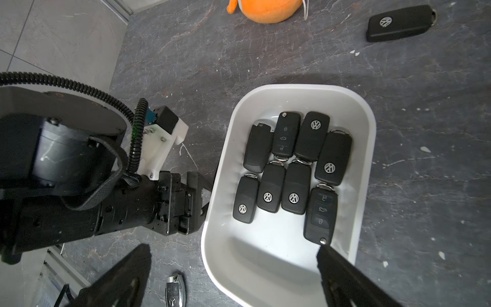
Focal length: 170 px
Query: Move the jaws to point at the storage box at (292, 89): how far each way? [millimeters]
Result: right 67 mm; up 60 mm
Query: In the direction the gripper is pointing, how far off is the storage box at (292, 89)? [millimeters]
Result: 161 mm
